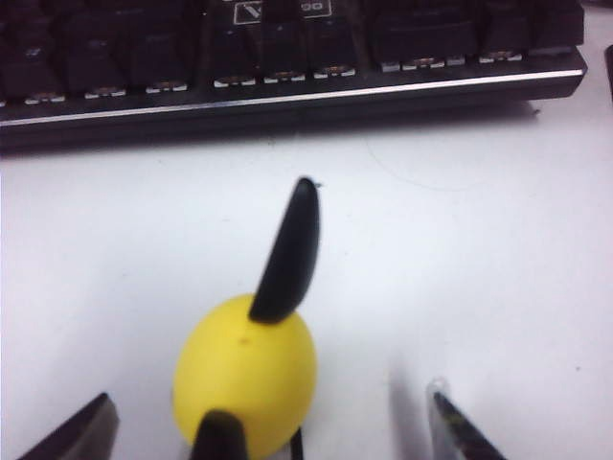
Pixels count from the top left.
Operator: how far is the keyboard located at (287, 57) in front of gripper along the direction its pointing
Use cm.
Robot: About 11.0 cm.
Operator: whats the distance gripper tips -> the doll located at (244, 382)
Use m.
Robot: 0.020 m away.
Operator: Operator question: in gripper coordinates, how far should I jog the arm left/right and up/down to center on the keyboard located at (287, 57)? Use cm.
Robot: Shift 0.2 cm left and 5.1 cm up.
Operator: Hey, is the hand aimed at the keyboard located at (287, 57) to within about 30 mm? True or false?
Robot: false
